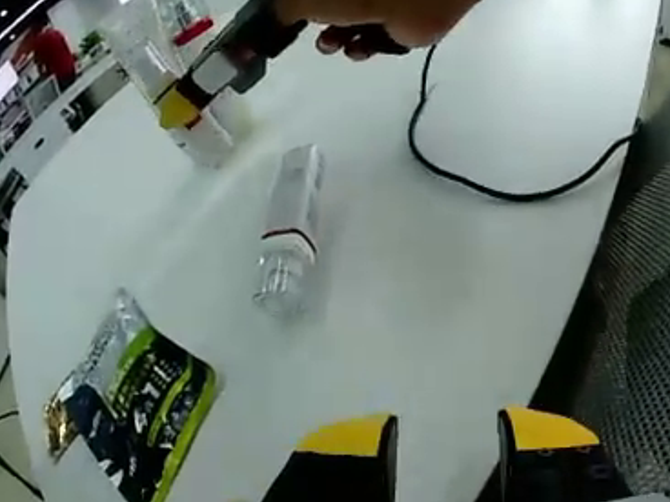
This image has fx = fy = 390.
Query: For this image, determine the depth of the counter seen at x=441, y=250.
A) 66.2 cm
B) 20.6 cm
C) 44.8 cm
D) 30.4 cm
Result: B)
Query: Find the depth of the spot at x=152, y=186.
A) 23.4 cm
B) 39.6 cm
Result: B)
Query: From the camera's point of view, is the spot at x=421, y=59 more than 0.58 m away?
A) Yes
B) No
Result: B)
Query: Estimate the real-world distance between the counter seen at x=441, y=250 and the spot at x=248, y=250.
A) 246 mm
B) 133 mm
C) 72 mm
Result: B)
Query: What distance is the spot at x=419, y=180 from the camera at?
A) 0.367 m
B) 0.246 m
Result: B)
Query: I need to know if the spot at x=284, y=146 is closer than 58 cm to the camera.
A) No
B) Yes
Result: B)
